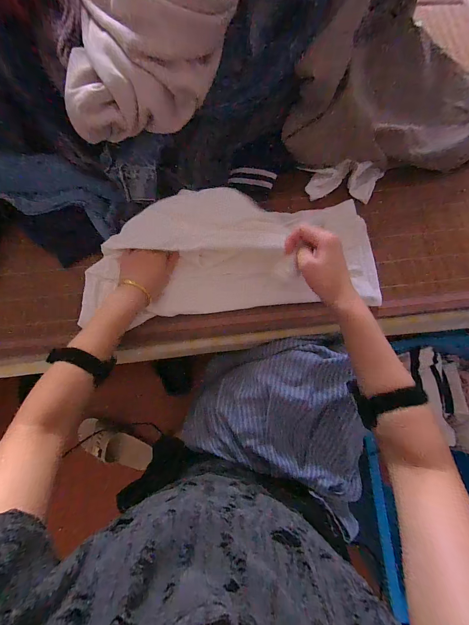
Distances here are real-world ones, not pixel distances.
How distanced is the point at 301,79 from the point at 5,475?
655 mm

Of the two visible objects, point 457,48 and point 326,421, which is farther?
point 457,48

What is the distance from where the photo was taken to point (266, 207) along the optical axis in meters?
0.537

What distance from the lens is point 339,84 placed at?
44.7 centimetres

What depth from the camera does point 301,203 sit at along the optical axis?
536 millimetres

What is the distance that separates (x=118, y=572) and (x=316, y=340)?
391mm

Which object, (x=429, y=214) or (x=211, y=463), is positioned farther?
(x=429, y=214)

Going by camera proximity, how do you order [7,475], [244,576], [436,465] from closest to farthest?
[244,576]
[7,475]
[436,465]

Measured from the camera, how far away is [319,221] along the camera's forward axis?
51.6cm

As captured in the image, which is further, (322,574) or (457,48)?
(457,48)

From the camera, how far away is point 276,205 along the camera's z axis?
1.754 ft

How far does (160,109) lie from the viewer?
1.363ft

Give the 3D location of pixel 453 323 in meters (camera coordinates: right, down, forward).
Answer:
(0.453, 0.024, 0.571)

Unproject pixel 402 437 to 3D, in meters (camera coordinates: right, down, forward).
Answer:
(0.194, 0.145, 0.316)

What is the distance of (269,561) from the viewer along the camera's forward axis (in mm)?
224

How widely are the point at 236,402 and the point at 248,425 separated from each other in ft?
0.139

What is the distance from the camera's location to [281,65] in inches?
17.39

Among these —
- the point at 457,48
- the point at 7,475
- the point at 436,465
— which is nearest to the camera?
the point at 7,475

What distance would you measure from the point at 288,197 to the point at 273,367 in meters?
0.328

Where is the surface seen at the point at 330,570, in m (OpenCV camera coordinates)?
(0.083, 0.224, 0.235)

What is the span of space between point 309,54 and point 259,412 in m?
0.574

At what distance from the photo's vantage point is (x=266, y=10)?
0.402 m

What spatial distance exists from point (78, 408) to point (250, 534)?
259 millimetres
